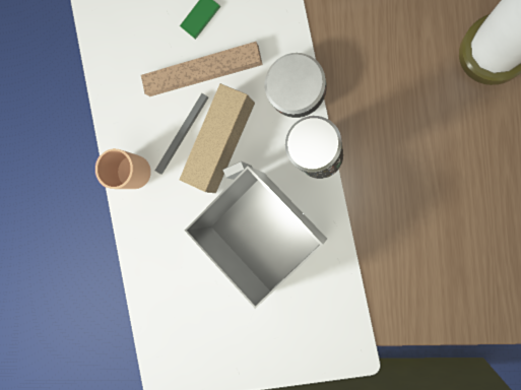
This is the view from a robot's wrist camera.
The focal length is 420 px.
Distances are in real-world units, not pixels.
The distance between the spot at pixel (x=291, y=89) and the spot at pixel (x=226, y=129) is 105 mm.
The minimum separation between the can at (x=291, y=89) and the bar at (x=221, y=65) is 22 mm.
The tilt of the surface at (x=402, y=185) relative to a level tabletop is 0 degrees.
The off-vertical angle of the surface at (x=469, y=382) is 0 degrees.
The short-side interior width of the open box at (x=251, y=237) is 112 mm.
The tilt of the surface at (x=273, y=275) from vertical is 90 degrees.
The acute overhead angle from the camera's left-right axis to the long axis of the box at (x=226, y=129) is 66 degrees.
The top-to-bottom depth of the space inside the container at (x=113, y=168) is 51 mm.
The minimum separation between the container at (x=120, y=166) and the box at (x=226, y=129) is 66 mm.
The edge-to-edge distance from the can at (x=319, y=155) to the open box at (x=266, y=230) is 42 mm.
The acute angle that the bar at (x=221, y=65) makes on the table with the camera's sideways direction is 12 degrees.
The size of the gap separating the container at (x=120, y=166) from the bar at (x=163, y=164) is 10 mm.
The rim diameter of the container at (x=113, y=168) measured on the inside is 52 mm.
